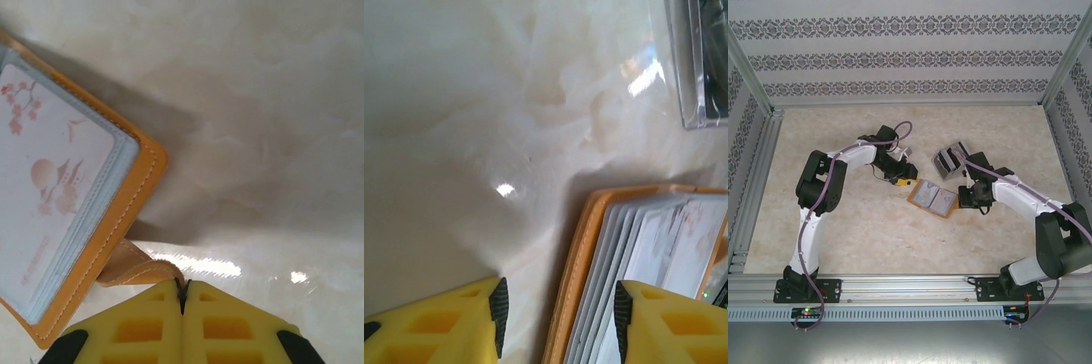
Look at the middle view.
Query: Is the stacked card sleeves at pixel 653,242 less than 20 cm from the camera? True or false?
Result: true
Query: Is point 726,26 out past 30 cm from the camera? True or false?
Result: false
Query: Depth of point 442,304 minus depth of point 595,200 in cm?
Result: -3.3 cm
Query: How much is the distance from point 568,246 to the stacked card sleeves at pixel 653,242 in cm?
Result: 4.2 cm
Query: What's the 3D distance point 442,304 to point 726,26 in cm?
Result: 13.5 cm
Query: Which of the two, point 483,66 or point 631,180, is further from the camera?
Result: point 631,180
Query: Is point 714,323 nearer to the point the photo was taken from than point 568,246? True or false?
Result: true
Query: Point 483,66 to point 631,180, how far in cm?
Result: 8.5 cm
